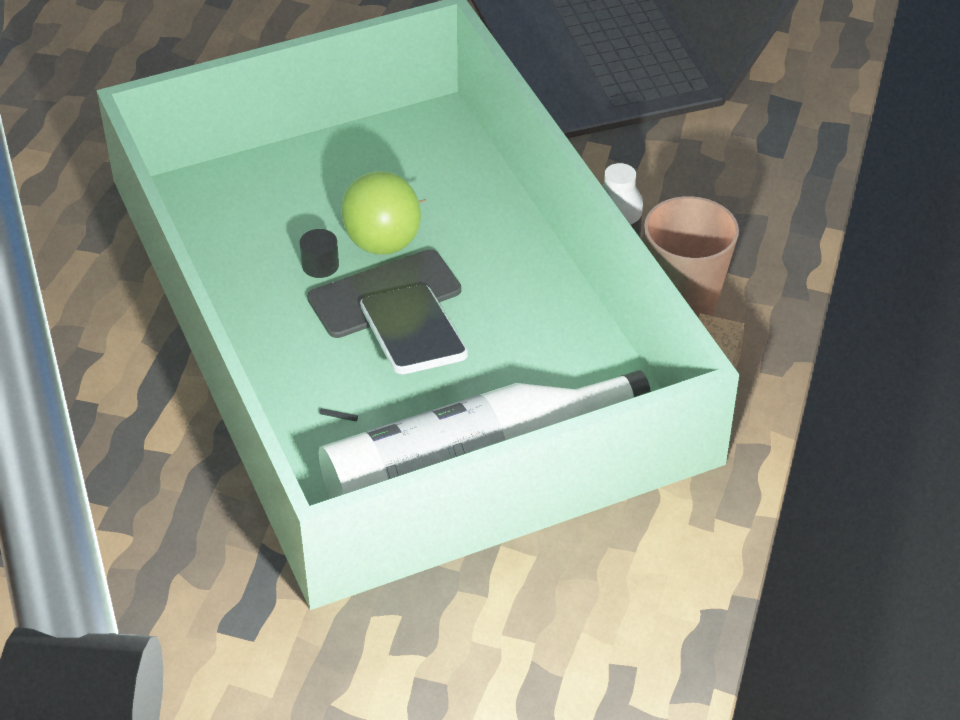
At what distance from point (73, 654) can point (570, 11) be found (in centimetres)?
128.4

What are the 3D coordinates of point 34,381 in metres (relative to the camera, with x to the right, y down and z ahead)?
(-0.272, 0.013, 1.131)

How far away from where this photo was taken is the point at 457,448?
160.3cm

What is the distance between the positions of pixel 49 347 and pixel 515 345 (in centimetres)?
68.9

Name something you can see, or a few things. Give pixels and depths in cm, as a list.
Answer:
- phone (384,278): 183.2 cm

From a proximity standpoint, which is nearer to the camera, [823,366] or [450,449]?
[450,449]

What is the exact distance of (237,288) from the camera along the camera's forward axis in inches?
72.20

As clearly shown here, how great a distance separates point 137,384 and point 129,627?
27.8 centimetres

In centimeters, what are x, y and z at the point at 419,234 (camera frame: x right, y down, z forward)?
(-6.2, -12.8, 188.7)

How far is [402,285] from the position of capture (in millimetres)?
1825

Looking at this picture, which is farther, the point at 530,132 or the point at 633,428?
the point at 530,132

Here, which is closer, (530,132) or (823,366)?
(530,132)

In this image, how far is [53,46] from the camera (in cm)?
210.7

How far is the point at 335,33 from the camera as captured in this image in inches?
75.80

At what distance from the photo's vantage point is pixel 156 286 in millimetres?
1840

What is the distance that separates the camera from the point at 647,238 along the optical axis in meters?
1.73

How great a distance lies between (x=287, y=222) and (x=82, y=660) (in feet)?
3.06

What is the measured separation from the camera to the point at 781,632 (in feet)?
7.85
